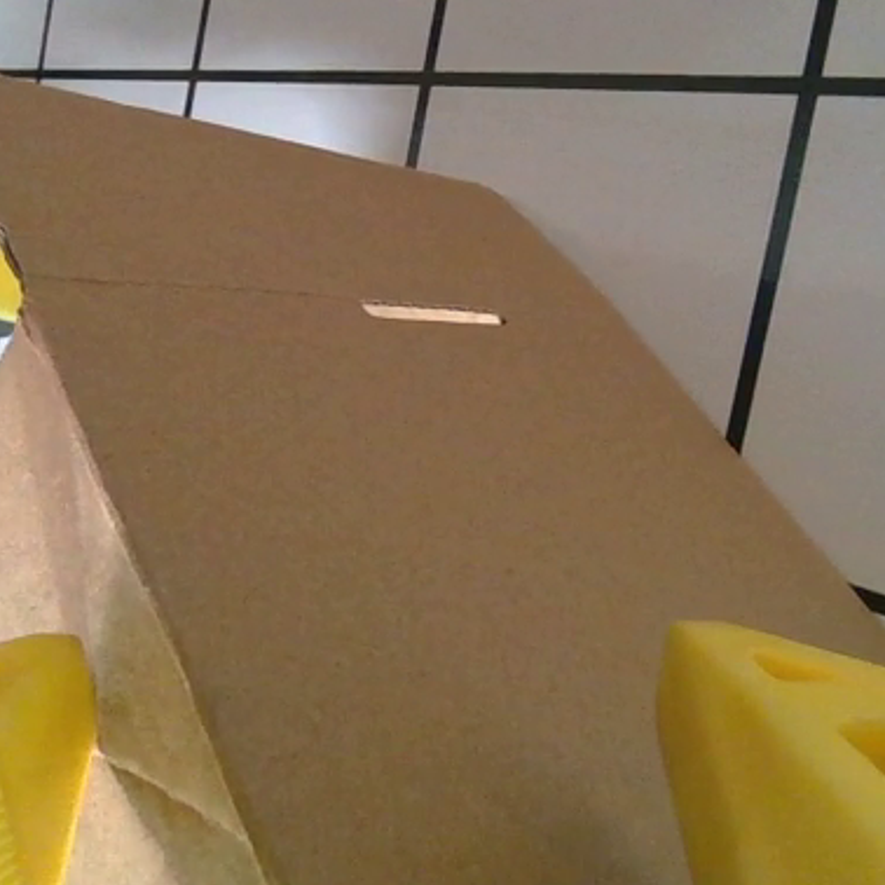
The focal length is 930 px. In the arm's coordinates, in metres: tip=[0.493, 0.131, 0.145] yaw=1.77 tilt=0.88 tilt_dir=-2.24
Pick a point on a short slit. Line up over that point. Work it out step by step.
Short slit: pixel (434, 317)
Going straight down, the gripper lands at: (370, 676)
Offset right in the image ≈ -0.027 m (measured in the arm's xy plane; from this camera angle, the point appears right of the landing spot)
Offset up in the image ≈ 0.048 m
Image right, in the arm's axes = (cos(yaw), sin(yaw)) = (cos(1.77), sin(1.77)) = (-0.198, 0.980)
Image up, in the arm's axes = (-sin(yaw), cos(yaw)) = (-0.980, -0.198)
Move = offset right × image right + offset up × image up = -0.027 × (-0.198, 0.980) + 0.048 × (-0.980, -0.198) = (-0.042, -0.036) m
New position = tip + move = (0.493, 0.131) + (-0.042, -0.036) = (0.451, 0.095) m
Length of the move = √((-0.042)² + (-0.036)²) = 0.055 m
Lined up to begin with (within 0.02 m)? 0.055 ≥ 0.02, so no
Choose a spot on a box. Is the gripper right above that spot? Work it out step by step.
Box: pixel (375, 513)
Going straight down, the gripper lands at: (370, 676)
Offset right in the image ≈ -0.009 m
Offset up in the image ≈ 0.016 m
Image right, in the arm's axes = (cos(yaw), sin(yaw)) = (cos(1.77), sin(1.77)) = (-0.198, 0.980)
Image up, in the arm's axes = (-sin(yaw), cos(yaw)) = (-0.980, -0.198)
Move = offset right × image right + offset up × image up = -0.009 × (-0.198, 0.980) + 0.016 × (-0.980, -0.198) = (-0.014, -0.012) m
New position = tip + move = (0.493, 0.131) + (-0.014, -0.012) = (0.479, 0.119) m
Length of the move = √((-0.014)² + (-0.012)²) = 0.018 m
Lined up (within 0.02 m)? 0.018 < 0.02, so yes
